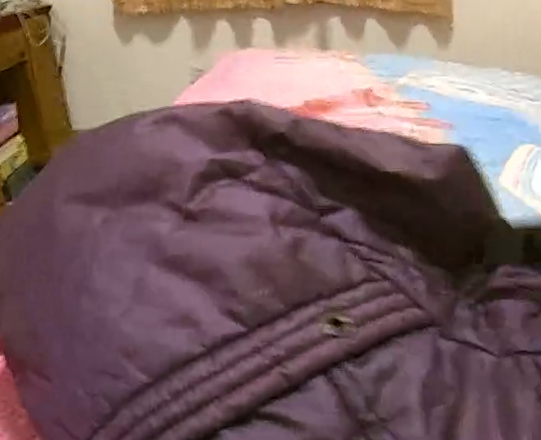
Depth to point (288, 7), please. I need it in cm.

183.1 centimeters

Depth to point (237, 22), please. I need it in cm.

185.0 centimeters

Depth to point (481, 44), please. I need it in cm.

186.6 centimeters

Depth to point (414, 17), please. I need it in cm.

183.5 centimeters

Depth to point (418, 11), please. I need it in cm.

180.0 centimeters

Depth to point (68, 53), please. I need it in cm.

186.9 centimeters

